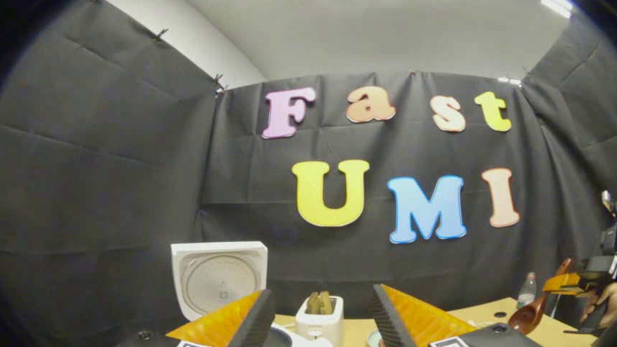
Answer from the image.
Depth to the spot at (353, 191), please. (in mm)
995 millimeters.
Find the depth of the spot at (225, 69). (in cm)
230.8 centimeters.
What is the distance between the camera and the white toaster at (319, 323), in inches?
20.3 inches.
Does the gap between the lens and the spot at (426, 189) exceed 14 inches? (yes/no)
Yes.
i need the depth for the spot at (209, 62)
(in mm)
2010 millimeters.
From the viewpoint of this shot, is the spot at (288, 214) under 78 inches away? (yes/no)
Yes.
